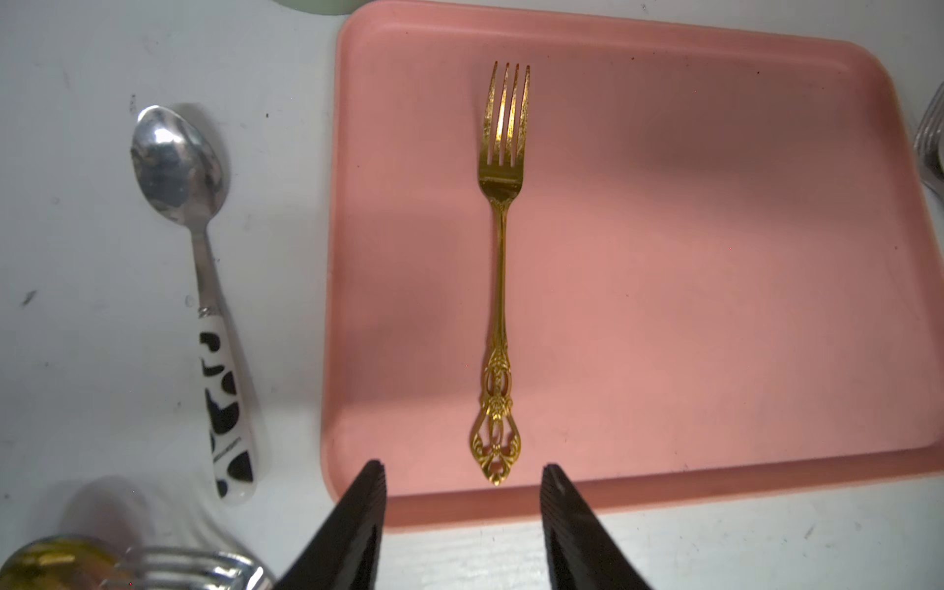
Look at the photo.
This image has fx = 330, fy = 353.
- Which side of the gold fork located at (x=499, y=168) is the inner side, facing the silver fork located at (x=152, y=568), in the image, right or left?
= left
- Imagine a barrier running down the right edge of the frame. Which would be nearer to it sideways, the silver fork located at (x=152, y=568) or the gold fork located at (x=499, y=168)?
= the gold fork
